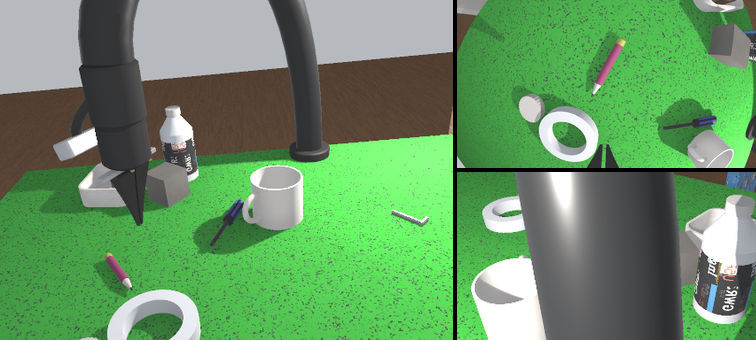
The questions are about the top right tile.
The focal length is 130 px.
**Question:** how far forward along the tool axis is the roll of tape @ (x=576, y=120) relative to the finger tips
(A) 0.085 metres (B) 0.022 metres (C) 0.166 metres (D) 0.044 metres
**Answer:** (A) 0.085 metres

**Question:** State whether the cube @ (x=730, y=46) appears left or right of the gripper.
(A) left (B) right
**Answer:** (B) right

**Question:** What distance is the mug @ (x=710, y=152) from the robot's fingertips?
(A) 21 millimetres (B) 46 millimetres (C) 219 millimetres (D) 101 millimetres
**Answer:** (C) 219 millimetres

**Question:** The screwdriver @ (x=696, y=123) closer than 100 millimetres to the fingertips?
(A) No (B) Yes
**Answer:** (A) No

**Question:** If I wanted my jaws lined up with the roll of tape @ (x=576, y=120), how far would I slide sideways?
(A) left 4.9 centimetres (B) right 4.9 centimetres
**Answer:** (A) left 4.9 centimetres

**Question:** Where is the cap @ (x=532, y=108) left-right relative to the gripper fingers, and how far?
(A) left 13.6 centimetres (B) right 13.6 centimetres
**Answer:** (A) left 13.6 centimetres

